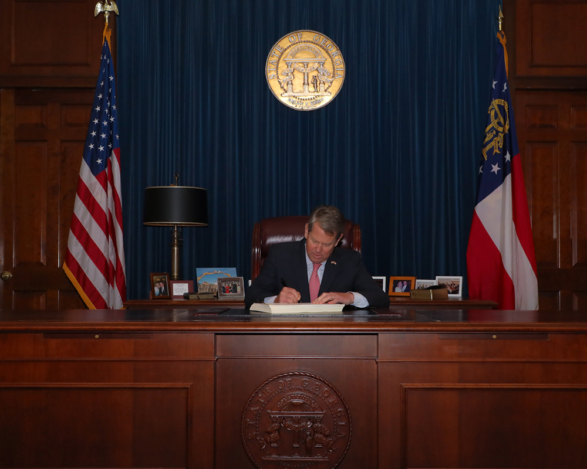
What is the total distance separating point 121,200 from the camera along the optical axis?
3.96m

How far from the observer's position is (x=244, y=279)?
394 centimetres

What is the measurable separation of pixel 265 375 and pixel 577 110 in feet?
11.0

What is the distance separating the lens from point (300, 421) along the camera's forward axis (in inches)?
72.6

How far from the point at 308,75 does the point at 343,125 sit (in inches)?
18.5

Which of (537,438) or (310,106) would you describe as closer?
(537,438)

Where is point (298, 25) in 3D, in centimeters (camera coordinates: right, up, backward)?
(4, 162, -396)

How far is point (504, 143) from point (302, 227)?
5.47ft

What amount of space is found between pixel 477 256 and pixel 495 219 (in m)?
0.29

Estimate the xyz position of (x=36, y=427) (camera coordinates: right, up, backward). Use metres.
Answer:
(-0.92, -0.69, -1.83)

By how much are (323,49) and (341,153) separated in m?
0.81

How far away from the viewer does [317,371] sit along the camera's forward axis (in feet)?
6.13

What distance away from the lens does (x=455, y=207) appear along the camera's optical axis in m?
3.90

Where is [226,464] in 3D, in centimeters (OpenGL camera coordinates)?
(-24, -82, -184)

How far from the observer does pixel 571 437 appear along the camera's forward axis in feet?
5.94

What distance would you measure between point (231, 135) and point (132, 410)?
255cm

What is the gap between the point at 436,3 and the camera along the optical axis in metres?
3.96

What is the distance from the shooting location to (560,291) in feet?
12.6

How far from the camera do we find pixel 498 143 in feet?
12.0

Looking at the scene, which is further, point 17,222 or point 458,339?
point 17,222
